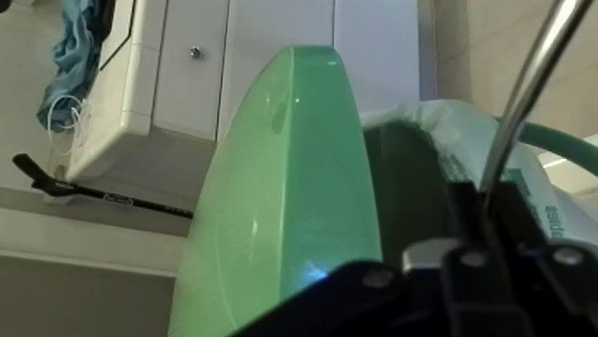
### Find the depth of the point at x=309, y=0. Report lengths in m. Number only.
1.88

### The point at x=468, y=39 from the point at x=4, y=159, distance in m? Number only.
1.35

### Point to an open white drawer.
No open white drawer in view.

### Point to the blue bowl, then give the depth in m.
Can't see any blue bowl.

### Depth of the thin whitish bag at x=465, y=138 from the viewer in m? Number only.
0.27

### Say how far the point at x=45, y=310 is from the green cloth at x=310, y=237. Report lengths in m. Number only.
Green cloth not visible.

